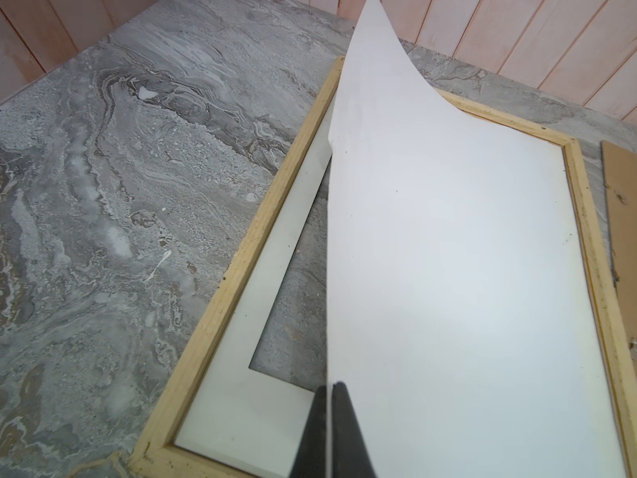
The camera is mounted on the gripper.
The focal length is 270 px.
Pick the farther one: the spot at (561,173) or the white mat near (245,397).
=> spot at (561,173)
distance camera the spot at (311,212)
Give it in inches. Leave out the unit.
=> 10.4
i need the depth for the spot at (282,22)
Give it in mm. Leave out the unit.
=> 426
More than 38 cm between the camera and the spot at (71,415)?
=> No
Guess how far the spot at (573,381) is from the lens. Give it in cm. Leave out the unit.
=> 20.2
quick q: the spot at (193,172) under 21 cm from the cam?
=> No
